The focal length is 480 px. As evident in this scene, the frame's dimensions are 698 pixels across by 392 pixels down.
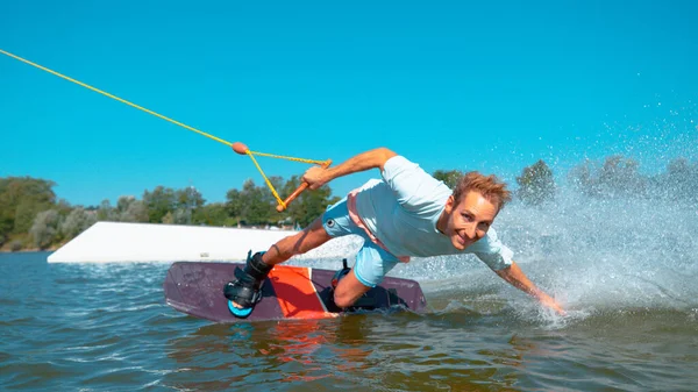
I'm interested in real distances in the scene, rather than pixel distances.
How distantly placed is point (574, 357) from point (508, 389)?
0.86 meters

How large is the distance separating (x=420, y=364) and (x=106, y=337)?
3091 millimetres

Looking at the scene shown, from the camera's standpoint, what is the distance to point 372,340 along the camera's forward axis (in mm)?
4145

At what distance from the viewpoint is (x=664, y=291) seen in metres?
4.91

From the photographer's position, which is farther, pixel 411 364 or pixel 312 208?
pixel 312 208

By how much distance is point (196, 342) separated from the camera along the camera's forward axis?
4262mm

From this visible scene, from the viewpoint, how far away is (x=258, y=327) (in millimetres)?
4902

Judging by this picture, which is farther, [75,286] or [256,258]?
[75,286]

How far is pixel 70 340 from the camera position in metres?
4.51

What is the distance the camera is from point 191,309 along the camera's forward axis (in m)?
5.40

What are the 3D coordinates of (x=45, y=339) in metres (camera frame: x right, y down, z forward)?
(-2.86, 1.35, 4.55)

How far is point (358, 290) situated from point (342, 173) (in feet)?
4.89

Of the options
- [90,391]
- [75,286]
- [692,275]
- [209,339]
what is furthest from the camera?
[75,286]

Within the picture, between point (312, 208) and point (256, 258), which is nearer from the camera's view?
point (256, 258)

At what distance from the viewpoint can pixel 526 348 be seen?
3.64 meters

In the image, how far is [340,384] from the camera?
292cm

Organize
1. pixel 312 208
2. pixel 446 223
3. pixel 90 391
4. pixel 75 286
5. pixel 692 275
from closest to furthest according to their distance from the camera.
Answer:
pixel 90 391 → pixel 446 223 → pixel 692 275 → pixel 75 286 → pixel 312 208

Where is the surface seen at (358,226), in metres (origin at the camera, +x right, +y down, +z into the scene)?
(0.09, 0.29, 4.56)

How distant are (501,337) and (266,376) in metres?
2.02

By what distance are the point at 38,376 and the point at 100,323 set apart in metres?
2.12

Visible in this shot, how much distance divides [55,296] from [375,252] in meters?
6.47

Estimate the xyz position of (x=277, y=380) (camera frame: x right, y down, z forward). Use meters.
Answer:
(-0.45, 1.16, 3.04)

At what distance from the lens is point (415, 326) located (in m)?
4.71
